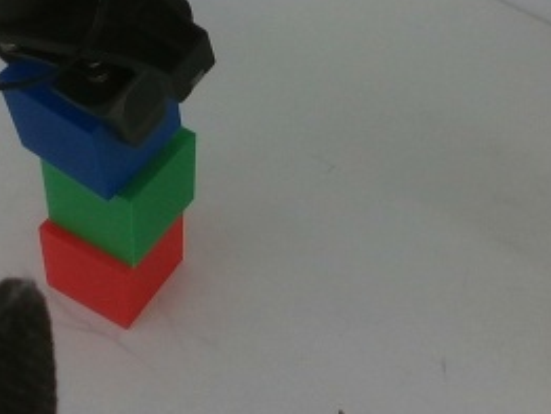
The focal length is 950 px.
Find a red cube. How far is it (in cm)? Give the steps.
Pixel: (110, 274)
Edges: (47, 277), (173, 271)
Size in the image = √((173 − 47)² + (277 − 271)²) = 126 px
True size ≈ 6.5 cm
Distance from the camera = focal length × true size ÷ size in the image = 950 × 6.5 ÷ 126 = 49.0 cm
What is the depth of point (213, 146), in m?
0.584
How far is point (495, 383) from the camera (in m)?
0.494
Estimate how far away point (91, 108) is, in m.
0.348
